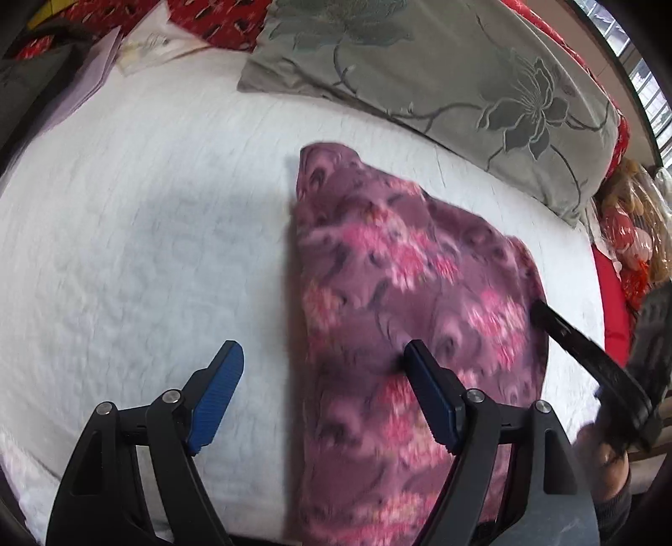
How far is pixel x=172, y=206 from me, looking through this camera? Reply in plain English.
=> Pixel x=172, y=206 sits 0.151 m from the camera.
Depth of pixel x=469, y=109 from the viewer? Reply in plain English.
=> The scene depth at pixel x=469, y=109 is 0.204 m.
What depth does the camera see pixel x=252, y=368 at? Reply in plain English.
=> The distance from the camera to pixel x=252, y=368 comes out to 0.133 m.
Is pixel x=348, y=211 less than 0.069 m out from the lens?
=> No
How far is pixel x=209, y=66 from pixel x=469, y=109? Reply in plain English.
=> A straight line from pixel x=209, y=66 to pixel x=469, y=109 would be 0.312 m long.
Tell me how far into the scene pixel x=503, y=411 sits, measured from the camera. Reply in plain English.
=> The camera sees pixel x=503, y=411 at a depth of 0.062 m.
